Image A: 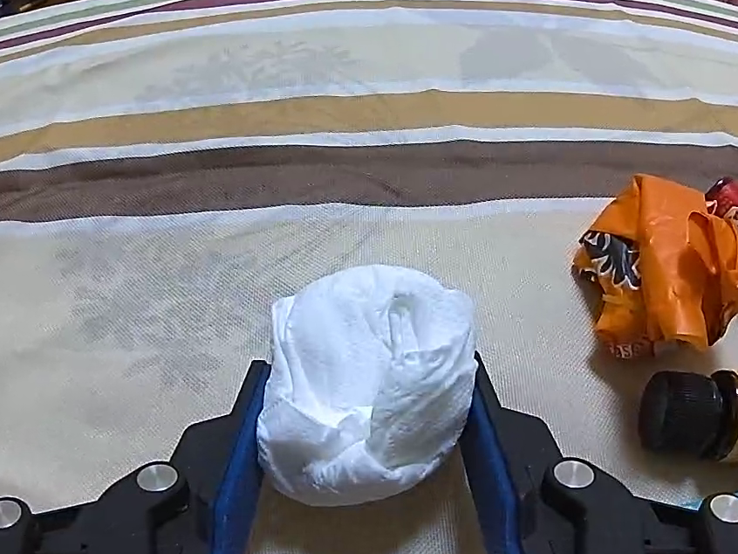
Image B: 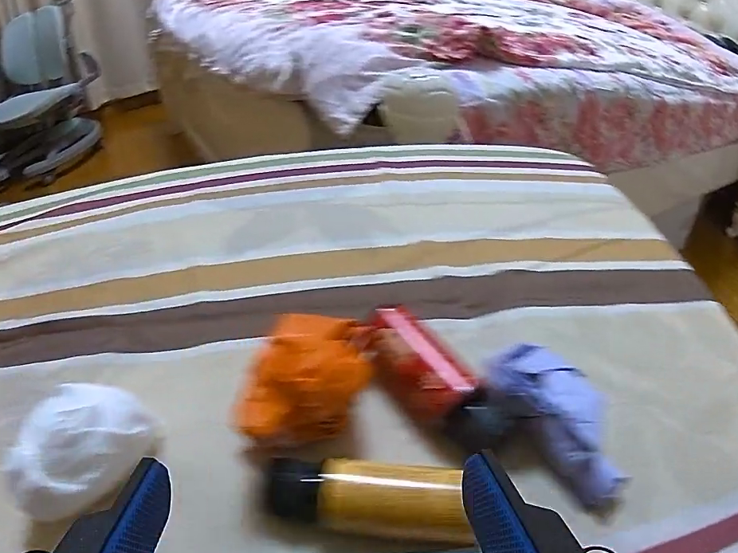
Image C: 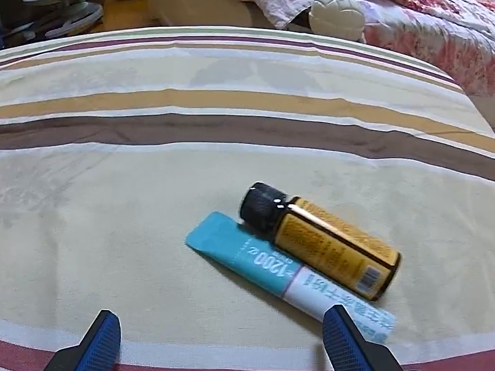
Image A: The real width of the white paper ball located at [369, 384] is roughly 3.9 centimetres.
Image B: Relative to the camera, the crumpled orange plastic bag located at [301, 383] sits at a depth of 14.9 centimetres.
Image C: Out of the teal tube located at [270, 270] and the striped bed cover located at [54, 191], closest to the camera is the teal tube.
